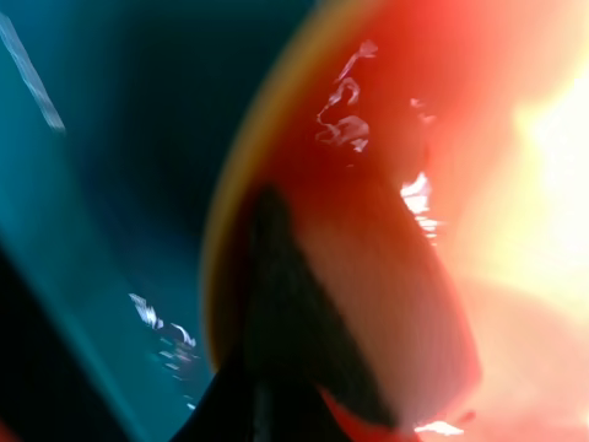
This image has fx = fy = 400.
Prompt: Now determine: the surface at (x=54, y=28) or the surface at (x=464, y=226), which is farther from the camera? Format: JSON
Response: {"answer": "surface at (x=464, y=226)"}

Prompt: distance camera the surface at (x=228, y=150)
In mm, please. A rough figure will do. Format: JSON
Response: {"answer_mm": 88}

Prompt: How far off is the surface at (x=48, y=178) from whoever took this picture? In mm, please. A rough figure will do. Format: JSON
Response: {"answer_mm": 87}

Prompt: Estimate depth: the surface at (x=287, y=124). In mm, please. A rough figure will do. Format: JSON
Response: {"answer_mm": 85}

